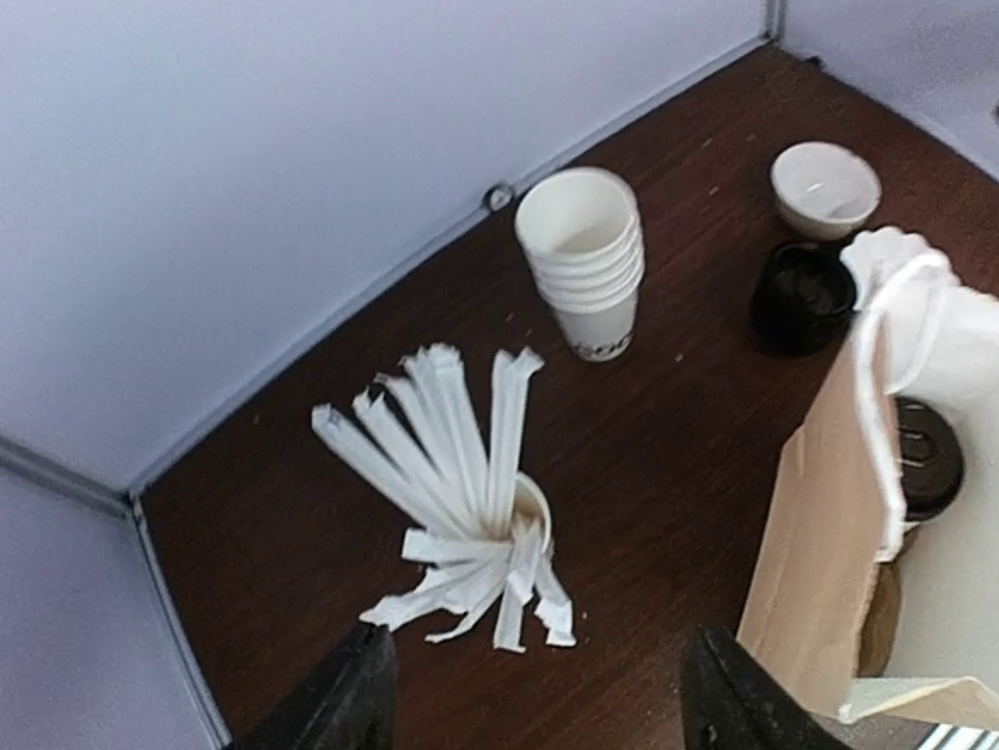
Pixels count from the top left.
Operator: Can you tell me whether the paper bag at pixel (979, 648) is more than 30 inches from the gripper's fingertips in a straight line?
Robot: No
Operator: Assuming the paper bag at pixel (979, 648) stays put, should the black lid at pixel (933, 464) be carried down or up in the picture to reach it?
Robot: down
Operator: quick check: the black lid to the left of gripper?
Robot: No
